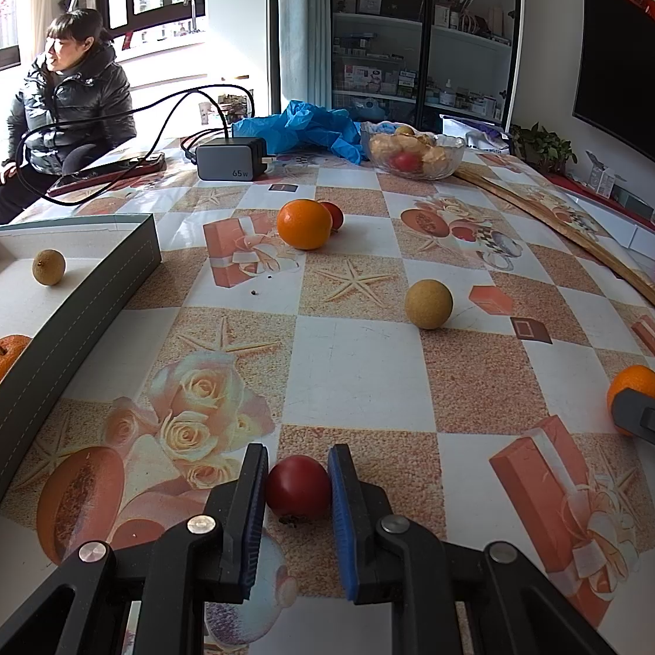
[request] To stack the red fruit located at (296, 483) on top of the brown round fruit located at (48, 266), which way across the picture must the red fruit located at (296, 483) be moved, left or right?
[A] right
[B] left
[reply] [B]
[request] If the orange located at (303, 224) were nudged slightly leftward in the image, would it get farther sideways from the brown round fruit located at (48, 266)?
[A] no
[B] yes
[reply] [A]
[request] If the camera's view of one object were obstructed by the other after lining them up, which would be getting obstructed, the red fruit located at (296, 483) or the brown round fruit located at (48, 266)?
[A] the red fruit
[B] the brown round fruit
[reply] [B]
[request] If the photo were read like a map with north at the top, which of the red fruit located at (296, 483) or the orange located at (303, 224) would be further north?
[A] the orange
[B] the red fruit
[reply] [A]
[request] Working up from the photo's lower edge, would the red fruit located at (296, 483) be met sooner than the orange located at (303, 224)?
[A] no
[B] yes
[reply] [B]
